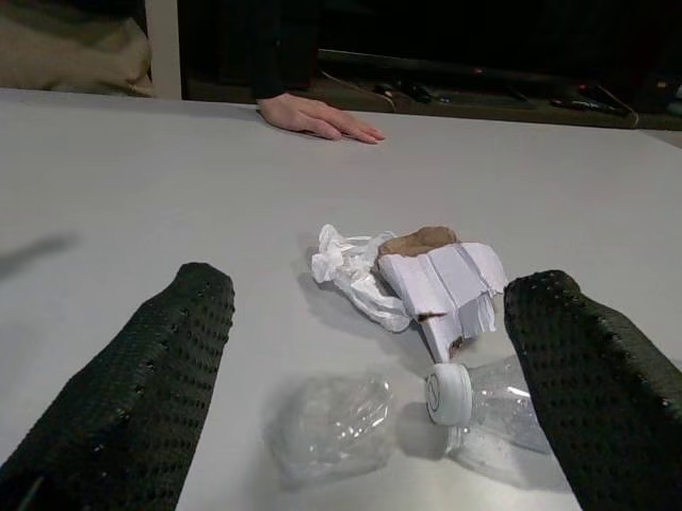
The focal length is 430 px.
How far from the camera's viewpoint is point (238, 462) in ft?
0.626

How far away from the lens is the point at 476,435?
0.219 metres

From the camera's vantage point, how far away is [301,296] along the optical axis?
0.289 metres

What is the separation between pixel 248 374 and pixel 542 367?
174mm

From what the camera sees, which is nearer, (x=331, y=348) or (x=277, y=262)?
(x=331, y=348)

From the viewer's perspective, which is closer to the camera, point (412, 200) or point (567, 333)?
point (567, 333)

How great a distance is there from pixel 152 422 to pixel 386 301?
0.689 ft

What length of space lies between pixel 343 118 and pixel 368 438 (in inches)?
16.83

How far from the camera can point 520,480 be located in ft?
0.669

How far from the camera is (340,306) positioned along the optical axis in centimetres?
28.7

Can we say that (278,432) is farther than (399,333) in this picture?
No

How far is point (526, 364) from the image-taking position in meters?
0.092

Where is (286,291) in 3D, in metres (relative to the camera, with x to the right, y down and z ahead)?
(-0.036, 0.026, 0.291)

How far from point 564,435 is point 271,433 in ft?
0.508

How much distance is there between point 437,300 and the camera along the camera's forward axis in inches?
10.29

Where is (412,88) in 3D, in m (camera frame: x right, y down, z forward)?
(0.197, -0.444, 1.176)

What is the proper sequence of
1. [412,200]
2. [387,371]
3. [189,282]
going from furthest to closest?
1. [412,200]
2. [387,371]
3. [189,282]

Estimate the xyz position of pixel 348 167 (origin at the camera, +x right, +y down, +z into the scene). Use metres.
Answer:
(0.009, -0.093, 0.479)

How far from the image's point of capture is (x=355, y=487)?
19.0 cm

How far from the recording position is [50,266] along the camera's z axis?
0.275 metres

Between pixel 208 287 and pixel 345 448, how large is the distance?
0.148 meters

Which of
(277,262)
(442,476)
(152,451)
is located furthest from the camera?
(277,262)
